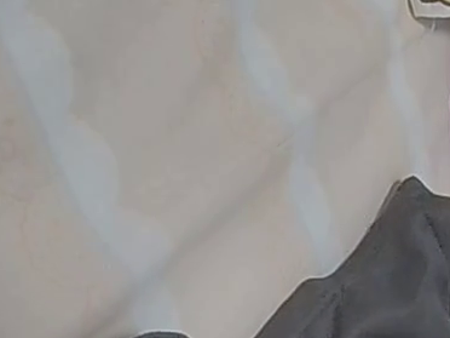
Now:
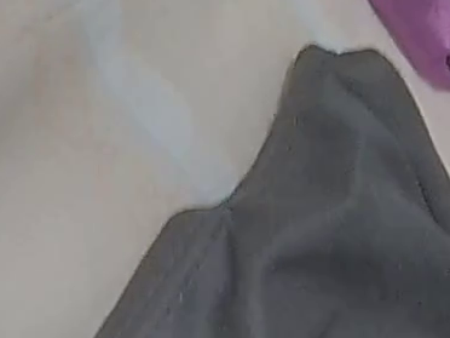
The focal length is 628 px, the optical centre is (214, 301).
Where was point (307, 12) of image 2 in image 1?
[415, 147]
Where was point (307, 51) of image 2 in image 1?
[409, 181]
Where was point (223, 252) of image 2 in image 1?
[331, 316]
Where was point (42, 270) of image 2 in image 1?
[231, 304]
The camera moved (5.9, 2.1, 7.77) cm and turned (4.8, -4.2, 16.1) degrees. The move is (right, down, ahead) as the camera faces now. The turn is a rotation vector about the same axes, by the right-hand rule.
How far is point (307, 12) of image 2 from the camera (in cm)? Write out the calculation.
Same point in image 1: (415, 147)
Lens distortion: too large to triangulate
Estimated depth ≈ 19.2 cm
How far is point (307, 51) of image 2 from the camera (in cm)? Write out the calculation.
Same point in image 1: (409, 181)
Lens distortion: too large to triangulate
Estimated depth ≈ 17.4 cm
